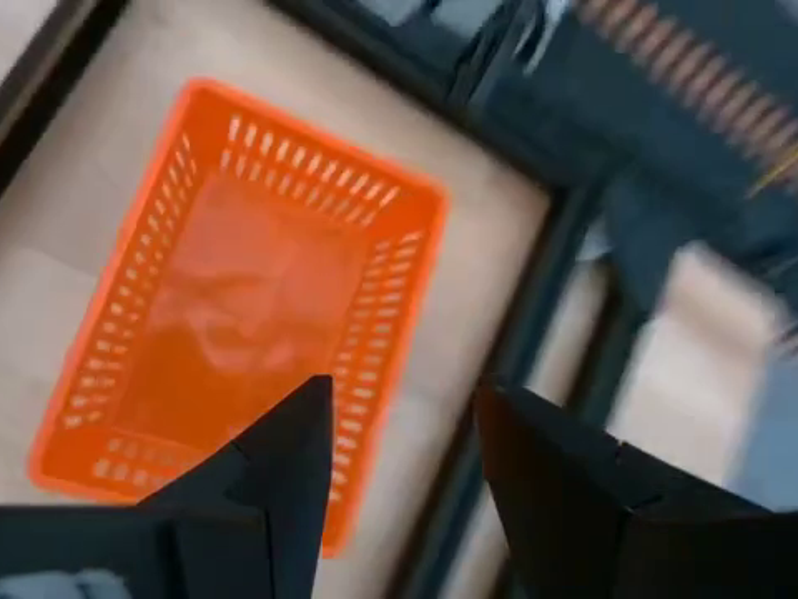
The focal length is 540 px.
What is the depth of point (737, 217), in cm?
33.6
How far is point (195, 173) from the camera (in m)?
0.23
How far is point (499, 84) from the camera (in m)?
0.27
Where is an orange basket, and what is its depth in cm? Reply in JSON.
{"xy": [266, 275], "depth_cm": 24.6}
